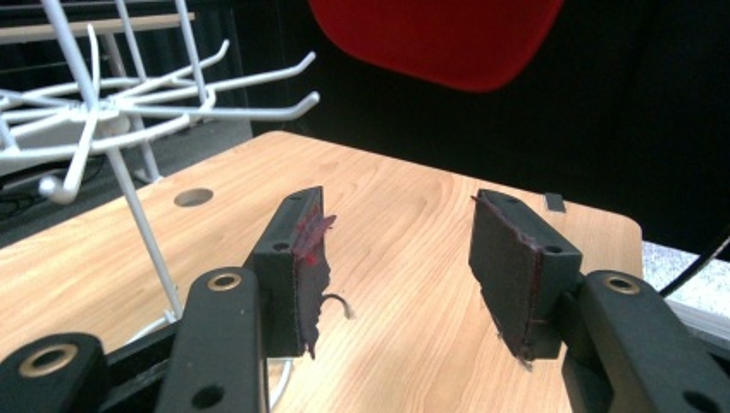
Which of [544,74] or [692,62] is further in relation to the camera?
[544,74]

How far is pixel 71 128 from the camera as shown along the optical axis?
15.6 centimetres

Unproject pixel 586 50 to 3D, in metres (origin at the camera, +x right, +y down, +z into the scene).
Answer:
(0.611, -0.433, 1.026)

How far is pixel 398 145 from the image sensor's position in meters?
1.51

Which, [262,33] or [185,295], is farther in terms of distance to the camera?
[262,33]

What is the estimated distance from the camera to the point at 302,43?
1.47m

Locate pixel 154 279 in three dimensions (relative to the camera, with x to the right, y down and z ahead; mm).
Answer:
(-208, 71, 366)

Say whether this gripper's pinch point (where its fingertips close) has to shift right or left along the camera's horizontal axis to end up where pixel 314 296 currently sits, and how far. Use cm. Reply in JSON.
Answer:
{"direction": "left", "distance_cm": 2.2}

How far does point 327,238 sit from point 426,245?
11.0 cm

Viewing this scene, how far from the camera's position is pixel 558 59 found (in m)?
1.07

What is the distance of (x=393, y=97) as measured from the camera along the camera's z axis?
142.7cm

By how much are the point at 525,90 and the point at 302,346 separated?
4.130 ft

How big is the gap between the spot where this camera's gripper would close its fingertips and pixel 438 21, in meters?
0.10

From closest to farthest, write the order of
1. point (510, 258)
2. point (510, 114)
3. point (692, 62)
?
point (510, 258) → point (692, 62) → point (510, 114)

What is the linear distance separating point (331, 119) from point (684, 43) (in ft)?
3.88

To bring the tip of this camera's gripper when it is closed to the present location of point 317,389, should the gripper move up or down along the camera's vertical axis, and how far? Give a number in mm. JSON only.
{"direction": "down", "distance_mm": 125}

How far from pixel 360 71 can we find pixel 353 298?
1260 mm

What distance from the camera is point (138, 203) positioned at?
0.19 metres

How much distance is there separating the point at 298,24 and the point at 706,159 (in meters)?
1.37

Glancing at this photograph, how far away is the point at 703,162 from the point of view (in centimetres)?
100.7

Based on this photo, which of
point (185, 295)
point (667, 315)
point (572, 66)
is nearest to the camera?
point (667, 315)

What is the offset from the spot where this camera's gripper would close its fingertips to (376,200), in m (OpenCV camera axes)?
(0.005, -0.016, 0.383)

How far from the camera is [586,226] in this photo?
447mm

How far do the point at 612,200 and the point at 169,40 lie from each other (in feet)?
7.54

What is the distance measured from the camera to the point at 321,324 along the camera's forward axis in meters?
0.32

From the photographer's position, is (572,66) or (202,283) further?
(572,66)

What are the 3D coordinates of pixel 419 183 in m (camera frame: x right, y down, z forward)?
(0.077, -0.034, 0.538)
